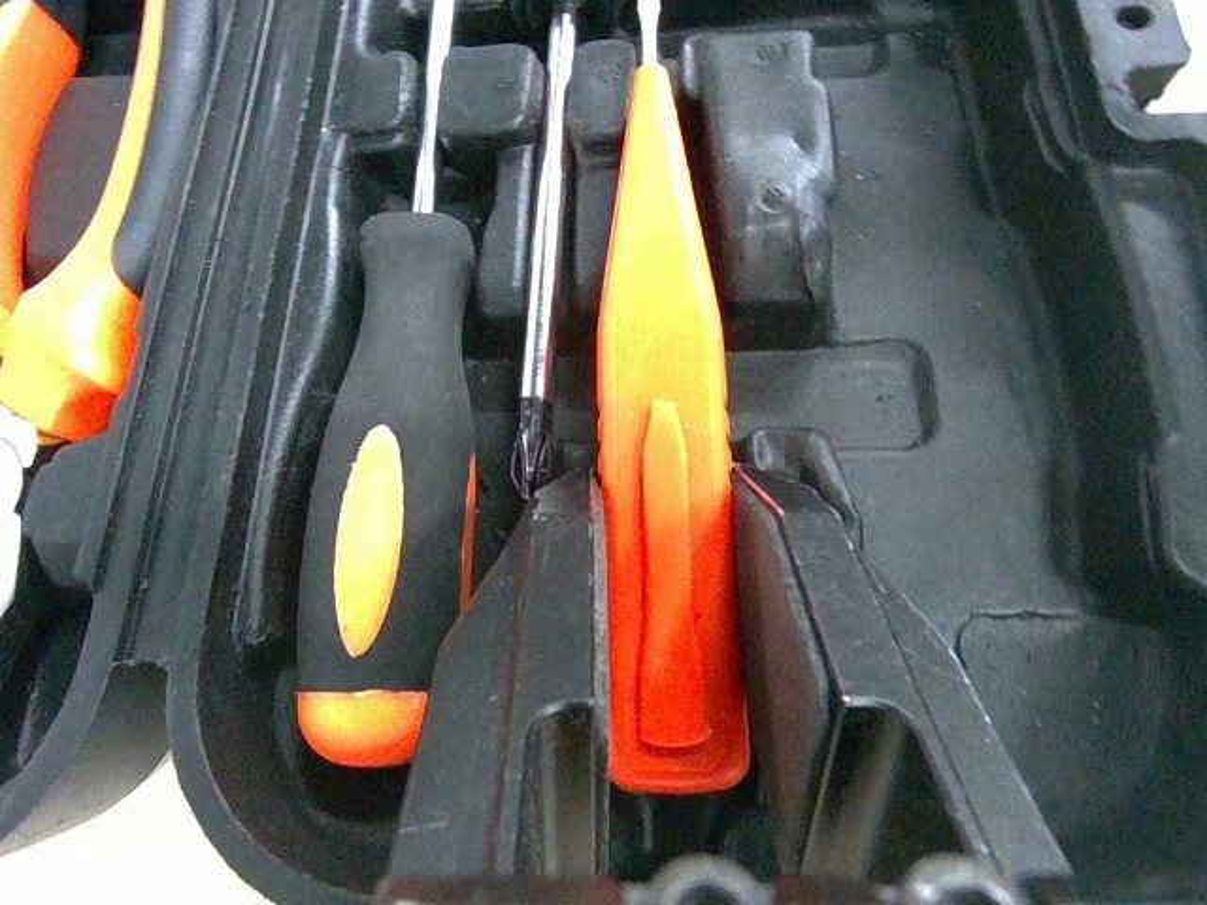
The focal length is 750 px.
true distance the orange-and-black screwdriver located at (378,547) to the orange screwdriver located at (664,406): 0.041 m
gripper opening for the orange screwdriver located at (664,406): 0.015 m
lens-to-orange-and-black screwdriver located at (378,547) distance: 0.095 m
lens-to-orange screwdriver located at (664,406) distance: 0.087 m
